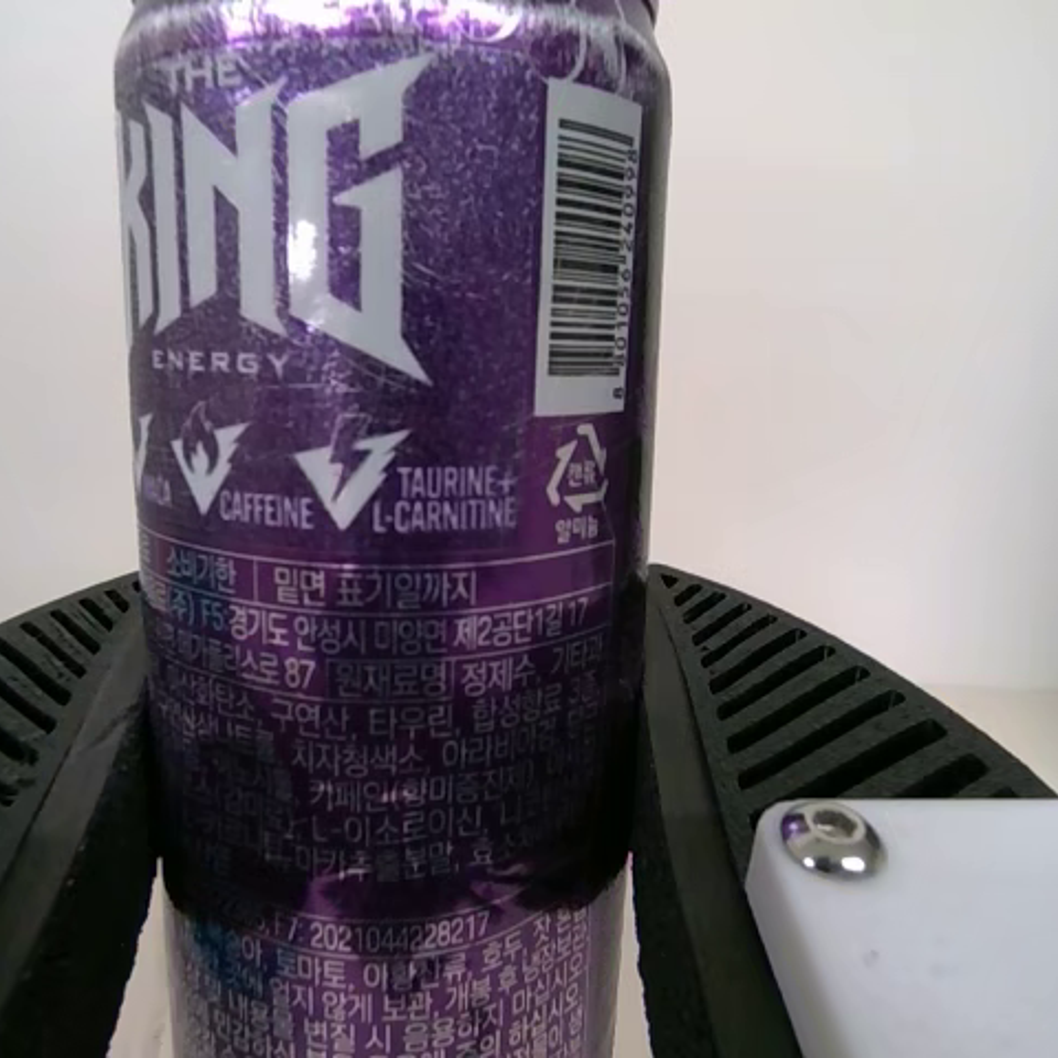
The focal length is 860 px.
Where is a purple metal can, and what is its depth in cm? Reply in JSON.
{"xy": [393, 203], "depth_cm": 7.2}
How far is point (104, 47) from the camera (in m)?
0.234
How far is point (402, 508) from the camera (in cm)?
7.7
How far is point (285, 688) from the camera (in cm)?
8.0
